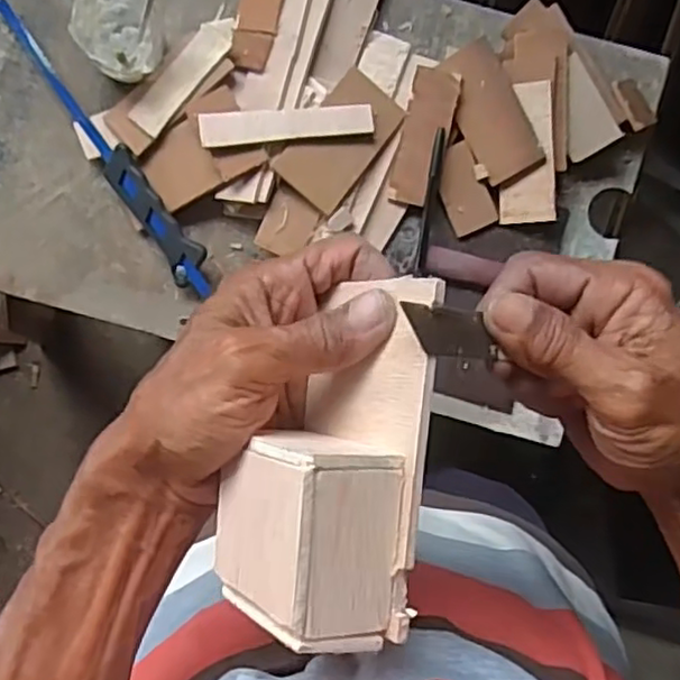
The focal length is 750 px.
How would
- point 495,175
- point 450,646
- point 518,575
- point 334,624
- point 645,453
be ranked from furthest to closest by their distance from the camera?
point 495,175 > point 518,575 > point 450,646 > point 645,453 > point 334,624

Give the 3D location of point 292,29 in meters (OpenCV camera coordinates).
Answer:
(-0.039, -0.256, 0.637)

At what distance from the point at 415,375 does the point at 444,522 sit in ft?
0.77

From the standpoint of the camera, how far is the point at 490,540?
17.51 inches

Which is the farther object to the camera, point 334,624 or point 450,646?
point 450,646

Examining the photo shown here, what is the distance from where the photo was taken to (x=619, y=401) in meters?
0.26

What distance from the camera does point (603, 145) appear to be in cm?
62.2

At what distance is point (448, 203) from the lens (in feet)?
2.10

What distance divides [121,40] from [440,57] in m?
0.27

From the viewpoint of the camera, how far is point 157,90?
640mm

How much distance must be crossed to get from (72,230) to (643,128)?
48.8 cm

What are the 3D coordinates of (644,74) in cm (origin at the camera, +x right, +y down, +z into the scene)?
(26.0, -22.5, 64.8)

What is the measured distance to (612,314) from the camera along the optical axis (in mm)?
279

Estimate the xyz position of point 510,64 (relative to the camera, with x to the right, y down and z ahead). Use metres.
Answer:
(0.139, -0.224, 0.623)

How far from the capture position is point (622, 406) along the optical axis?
0.26 m

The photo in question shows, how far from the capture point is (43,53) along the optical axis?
0.65m

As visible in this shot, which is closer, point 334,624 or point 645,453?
point 334,624

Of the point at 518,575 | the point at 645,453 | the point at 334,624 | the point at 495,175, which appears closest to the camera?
the point at 334,624

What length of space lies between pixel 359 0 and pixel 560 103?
18.9cm

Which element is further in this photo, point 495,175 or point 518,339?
point 495,175

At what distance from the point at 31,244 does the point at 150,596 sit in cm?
44.6

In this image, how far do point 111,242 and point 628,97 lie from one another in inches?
17.72

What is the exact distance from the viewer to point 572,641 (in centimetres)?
37.8
